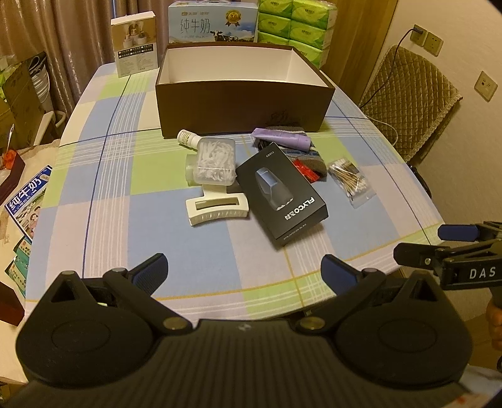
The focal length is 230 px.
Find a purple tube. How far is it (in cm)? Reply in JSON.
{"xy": [281, 137], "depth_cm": 41.3}
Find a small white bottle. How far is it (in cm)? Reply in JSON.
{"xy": [188, 137], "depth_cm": 40.5}
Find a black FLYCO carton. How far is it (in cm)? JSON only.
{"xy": [281, 202], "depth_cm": 30.5}
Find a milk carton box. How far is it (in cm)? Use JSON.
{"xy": [213, 24], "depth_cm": 55.0}
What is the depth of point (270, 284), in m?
0.293
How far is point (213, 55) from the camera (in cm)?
51.4
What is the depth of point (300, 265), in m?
0.312
